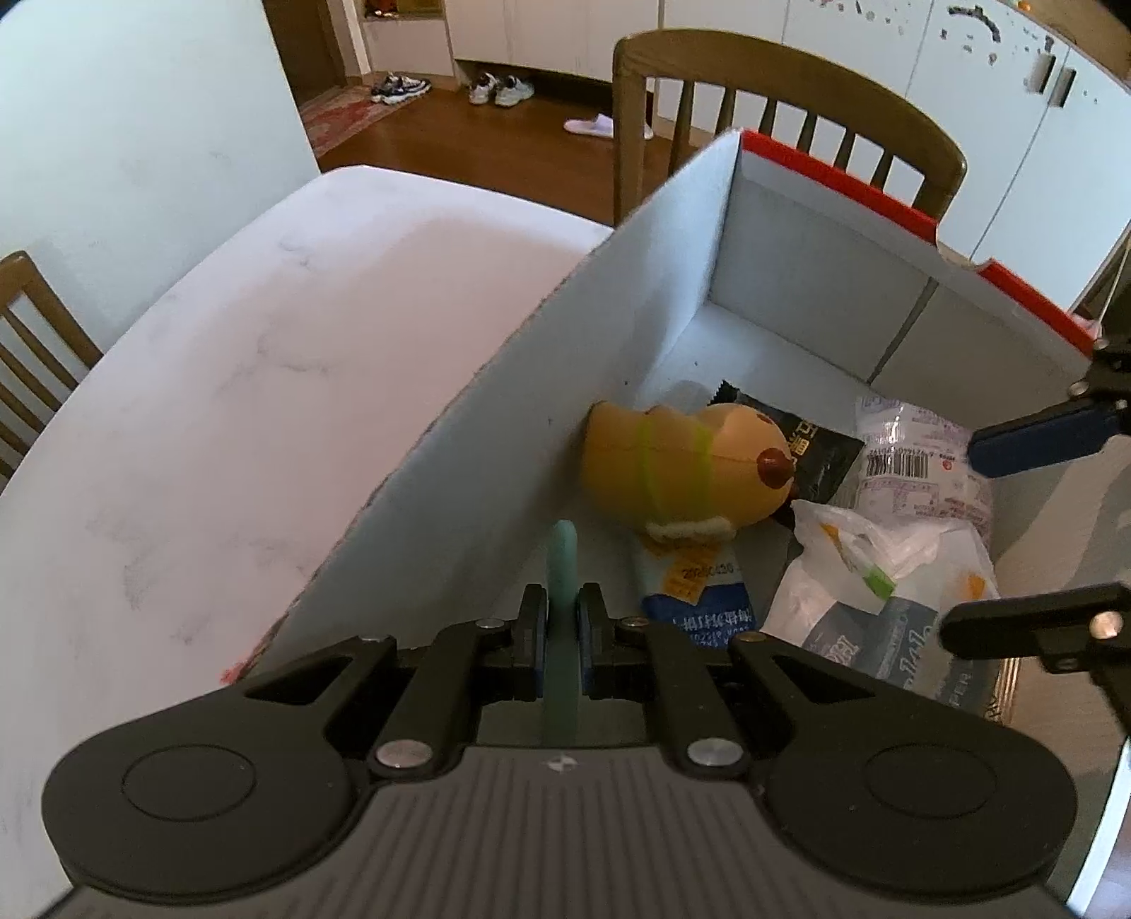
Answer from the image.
At its longest, the yellow plush toy located at 677,476 measures roughly 7.4 cm.
Edge to edge, the yellow plush toy located at 677,476 spans 4.2 cm.
The black snack packet located at 826,454 lies at roughly 19.4 cm from the camera.
